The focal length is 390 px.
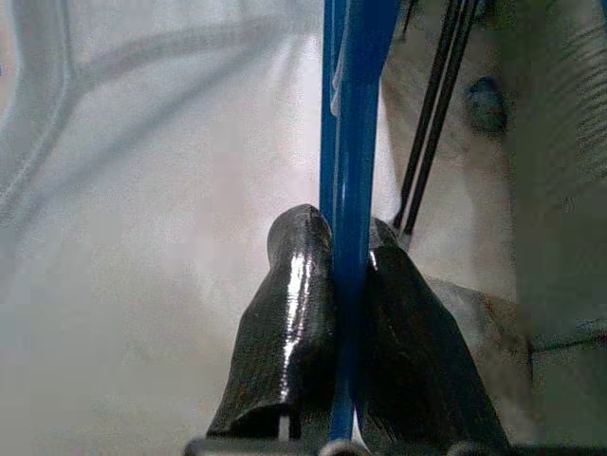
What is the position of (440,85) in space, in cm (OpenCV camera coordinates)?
(20.9, -21.2, 58.5)

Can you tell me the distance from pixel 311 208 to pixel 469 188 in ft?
2.930

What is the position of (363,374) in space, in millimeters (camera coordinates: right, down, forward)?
(10, 26, 66)

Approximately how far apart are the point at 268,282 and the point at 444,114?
0.603 metres

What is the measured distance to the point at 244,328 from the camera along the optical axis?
62 millimetres

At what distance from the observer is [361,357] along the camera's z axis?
0.220 ft

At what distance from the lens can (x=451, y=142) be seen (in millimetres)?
939

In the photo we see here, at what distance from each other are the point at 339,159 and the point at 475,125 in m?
1.017

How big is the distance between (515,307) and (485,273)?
3.44 inches

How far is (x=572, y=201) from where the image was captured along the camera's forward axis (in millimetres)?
513

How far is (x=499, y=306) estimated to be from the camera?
0.791 m

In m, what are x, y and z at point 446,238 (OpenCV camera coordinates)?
(0.315, 0.030, 0.851)

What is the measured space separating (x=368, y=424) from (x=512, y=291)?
858mm

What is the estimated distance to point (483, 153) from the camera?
92.3 cm

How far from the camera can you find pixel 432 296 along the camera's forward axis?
0.213 feet

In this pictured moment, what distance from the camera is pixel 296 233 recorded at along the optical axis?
0.076 meters

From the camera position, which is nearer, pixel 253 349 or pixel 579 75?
pixel 253 349

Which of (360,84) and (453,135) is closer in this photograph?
(360,84)

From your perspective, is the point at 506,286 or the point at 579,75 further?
the point at 506,286

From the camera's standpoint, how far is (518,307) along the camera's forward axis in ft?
2.590

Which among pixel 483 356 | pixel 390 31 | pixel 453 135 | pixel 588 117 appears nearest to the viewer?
pixel 390 31

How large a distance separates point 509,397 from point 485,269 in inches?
9.84

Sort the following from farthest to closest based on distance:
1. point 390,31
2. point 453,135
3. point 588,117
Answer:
point 453,135 > point 588,117 > point 390,31
